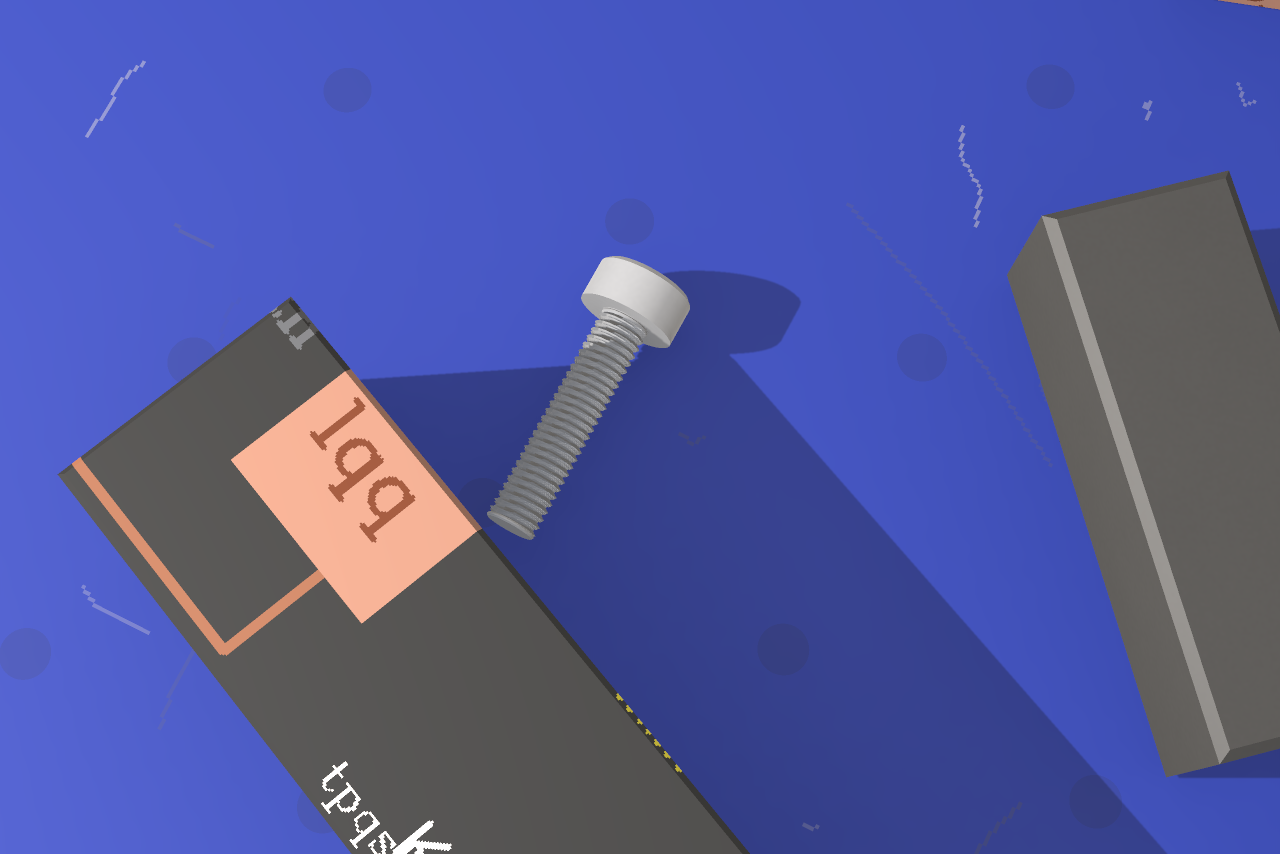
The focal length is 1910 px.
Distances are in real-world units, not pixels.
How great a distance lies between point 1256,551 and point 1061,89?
86 mm

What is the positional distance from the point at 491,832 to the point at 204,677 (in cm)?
6.7

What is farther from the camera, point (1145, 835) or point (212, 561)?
point (1145, 835)

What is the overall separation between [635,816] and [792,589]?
0.196ft

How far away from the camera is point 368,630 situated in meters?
0.240

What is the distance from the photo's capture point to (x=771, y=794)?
277 millimetres

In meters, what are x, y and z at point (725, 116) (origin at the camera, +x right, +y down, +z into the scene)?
(0.014, -0.049, 0.303)

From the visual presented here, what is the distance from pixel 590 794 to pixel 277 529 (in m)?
0.052

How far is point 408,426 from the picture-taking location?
0.290 m

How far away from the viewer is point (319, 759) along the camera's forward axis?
0.236m

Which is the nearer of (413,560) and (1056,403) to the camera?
(413,560)

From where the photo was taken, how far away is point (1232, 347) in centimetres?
26.3

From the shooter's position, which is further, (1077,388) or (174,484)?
(1077,388)

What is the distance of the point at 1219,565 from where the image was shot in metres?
0.256

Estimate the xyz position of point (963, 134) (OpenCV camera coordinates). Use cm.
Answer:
(5.1, -4.6, 30.2)

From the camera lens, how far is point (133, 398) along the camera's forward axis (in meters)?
0.291

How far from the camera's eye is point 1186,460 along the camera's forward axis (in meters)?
0.259
